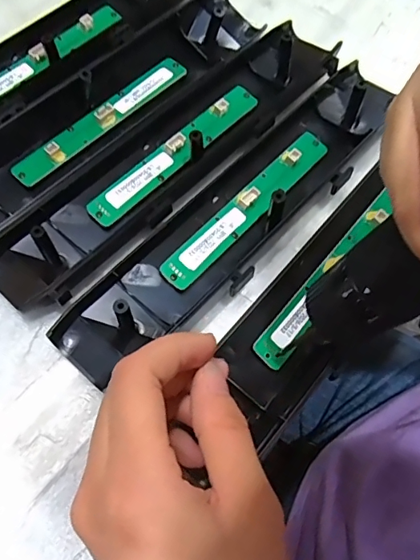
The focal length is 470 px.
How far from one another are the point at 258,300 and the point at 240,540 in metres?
0.15

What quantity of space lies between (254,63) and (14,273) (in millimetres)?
222

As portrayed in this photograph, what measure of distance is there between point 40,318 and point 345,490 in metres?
0.26

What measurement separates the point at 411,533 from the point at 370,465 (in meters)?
0.06

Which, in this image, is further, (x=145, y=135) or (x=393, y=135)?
(x=145, y=135)

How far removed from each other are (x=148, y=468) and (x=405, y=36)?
0.38 meters

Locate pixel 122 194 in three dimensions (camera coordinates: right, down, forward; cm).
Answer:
(-5.3, -5.1, 28.5)

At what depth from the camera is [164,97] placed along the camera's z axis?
322 millimetres

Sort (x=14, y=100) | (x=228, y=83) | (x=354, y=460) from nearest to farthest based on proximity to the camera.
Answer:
1. (x=14, y=100)
2. (x=228, y=83)
3. (x=354, y=460)

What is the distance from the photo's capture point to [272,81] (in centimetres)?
33.9

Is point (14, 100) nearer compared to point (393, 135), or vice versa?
point (393, 135)

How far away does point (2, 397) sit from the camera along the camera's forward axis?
0.757 feet

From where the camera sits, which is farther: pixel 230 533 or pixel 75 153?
pixel 75 153

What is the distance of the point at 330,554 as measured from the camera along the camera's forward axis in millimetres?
327

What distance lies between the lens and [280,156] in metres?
0.30

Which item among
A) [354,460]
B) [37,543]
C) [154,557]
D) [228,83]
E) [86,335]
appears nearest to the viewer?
[154,557]

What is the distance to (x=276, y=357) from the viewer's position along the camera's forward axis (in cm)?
25.2

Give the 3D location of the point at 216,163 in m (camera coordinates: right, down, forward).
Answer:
(0.004, -0.071, 0.294)

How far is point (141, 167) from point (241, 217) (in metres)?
0.07

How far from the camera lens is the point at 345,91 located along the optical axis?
0.34 m

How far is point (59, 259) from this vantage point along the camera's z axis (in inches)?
10.50

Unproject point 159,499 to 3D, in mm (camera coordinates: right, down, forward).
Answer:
(-15, 66, 137)

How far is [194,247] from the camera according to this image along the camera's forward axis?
0.891 ft
